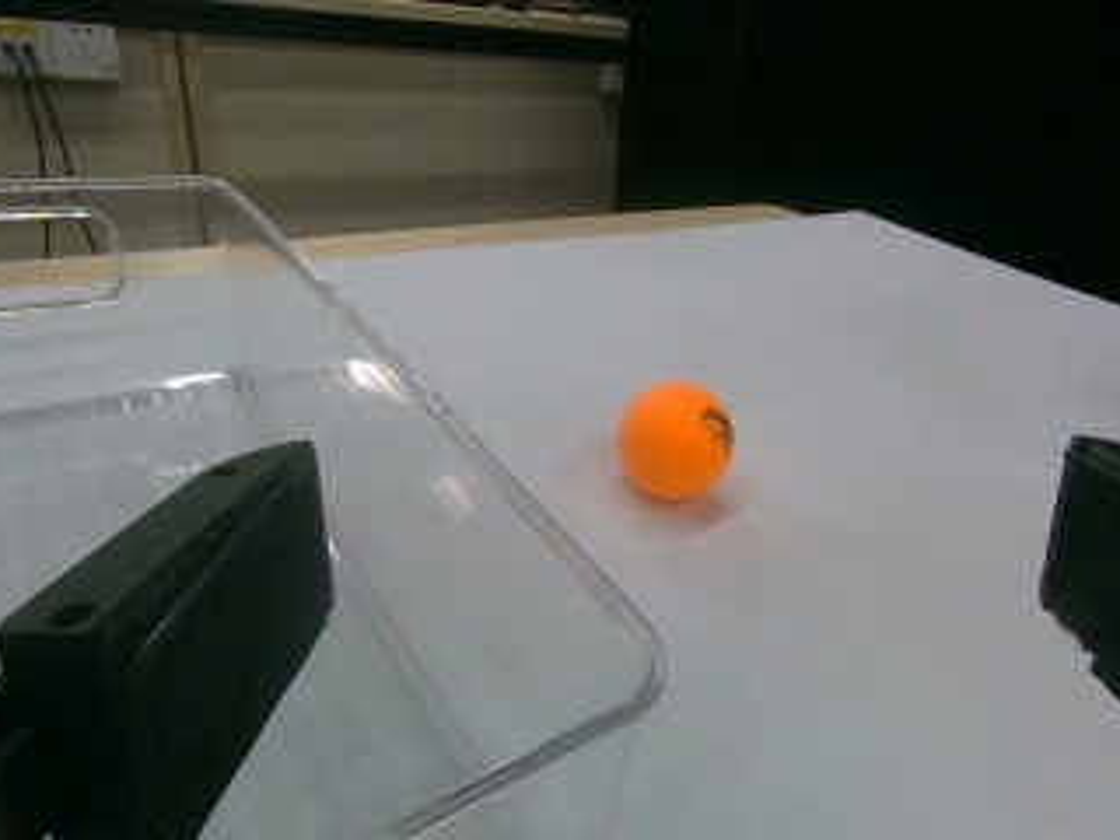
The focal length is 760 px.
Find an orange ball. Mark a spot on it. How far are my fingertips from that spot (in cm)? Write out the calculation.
Where the fingertips would meet: at (674, 470), depth ≈ 11.4 cm
Orange ball: at (673, 428), depth ≈ 24.6 cm
Forward = object depth − fingertip depth = 24.6 − 11.4 = 13.2 cm
Right of the fingertips ≈ 1.1 cm
Down from the fingertips ≈ -0.5 cm
Straight-line distance = √(forward² + right² + down²) = √(13.2² + 1.1² + (-0.5)²) = 13.3 cm
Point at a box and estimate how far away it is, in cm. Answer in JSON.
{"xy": [82, 372], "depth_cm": 27.3}
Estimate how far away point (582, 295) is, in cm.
42.6
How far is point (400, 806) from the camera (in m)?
0.158
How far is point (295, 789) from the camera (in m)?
0.159
